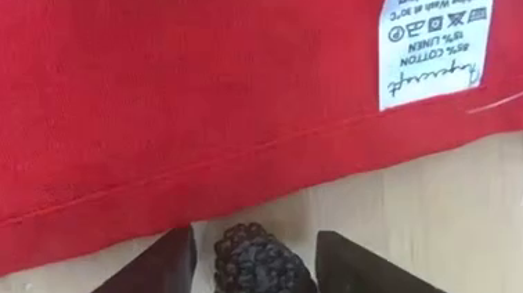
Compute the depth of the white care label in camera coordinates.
Roughly 93 mm

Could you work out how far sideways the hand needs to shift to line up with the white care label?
Right by 37 mm

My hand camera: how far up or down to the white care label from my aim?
Up by 55 mm

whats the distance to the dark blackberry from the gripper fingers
Roughly 14 mm

